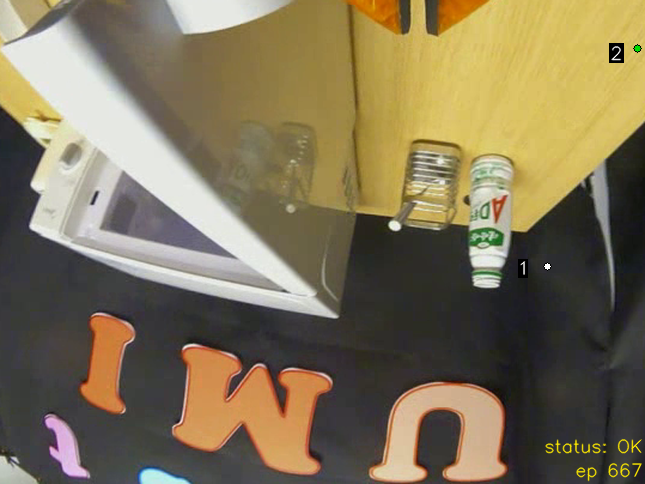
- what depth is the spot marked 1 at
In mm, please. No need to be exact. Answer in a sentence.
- The spot marked 1 sits about 860mm away.
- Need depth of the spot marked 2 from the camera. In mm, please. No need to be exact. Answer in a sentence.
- I'd estimate 245mm.
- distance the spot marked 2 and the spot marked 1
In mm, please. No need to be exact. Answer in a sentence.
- I'd say 728mm.
